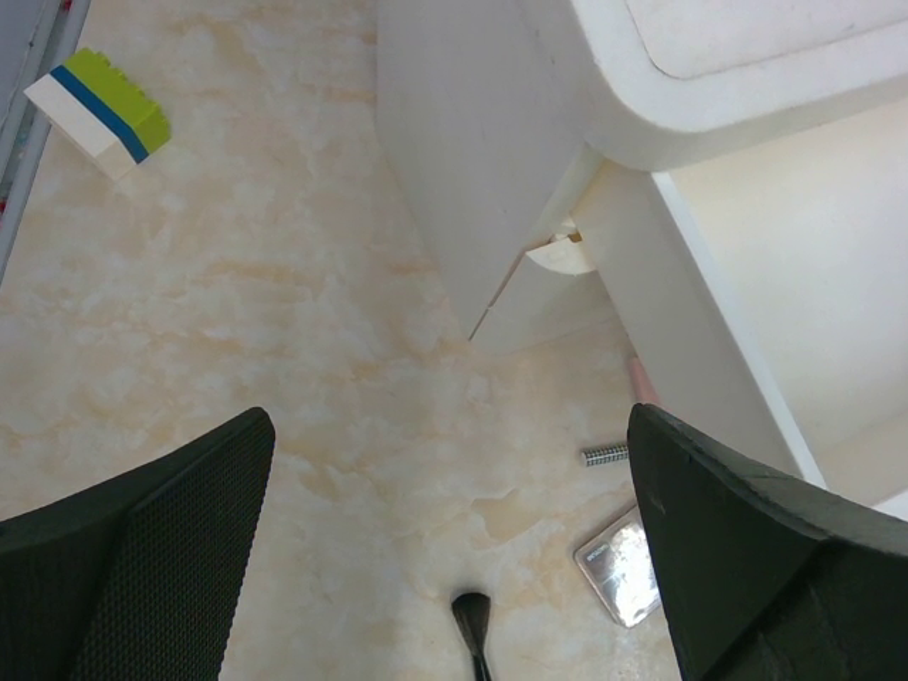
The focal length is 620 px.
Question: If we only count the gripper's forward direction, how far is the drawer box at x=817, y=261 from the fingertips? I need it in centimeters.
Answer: 10.8 centimeters

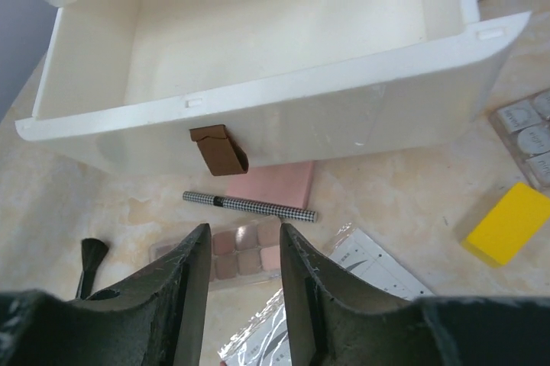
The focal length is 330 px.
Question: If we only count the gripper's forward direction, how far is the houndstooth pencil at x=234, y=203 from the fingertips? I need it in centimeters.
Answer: 10.0 centimeters

